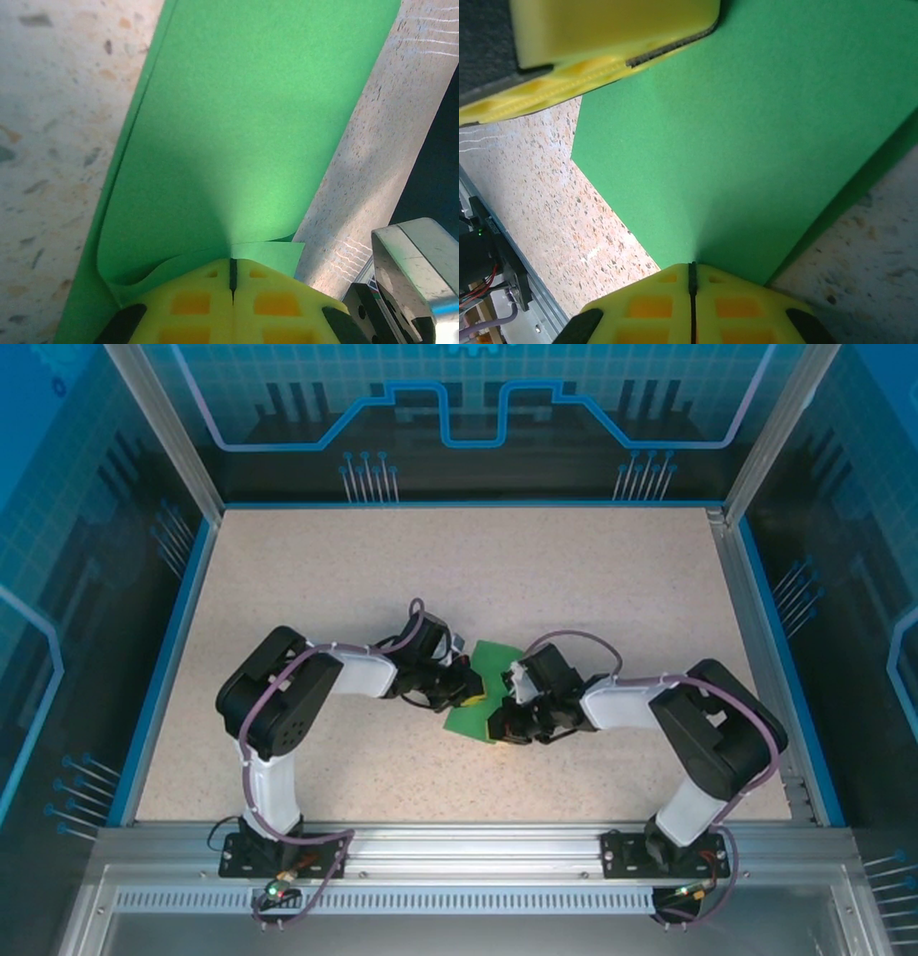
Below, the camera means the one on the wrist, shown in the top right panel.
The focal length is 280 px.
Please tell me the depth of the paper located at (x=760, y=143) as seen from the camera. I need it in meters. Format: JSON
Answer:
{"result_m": 0.063}
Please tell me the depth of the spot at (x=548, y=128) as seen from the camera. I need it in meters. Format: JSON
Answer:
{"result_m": 0.151}
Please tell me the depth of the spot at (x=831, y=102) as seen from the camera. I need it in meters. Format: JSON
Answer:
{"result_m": 0.051}
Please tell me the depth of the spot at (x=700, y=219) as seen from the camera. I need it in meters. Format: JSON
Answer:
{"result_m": 0.084}
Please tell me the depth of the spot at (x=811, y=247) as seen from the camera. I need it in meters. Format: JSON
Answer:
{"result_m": 0.063}
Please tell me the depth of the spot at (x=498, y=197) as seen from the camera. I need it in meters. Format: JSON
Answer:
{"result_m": 0.303}
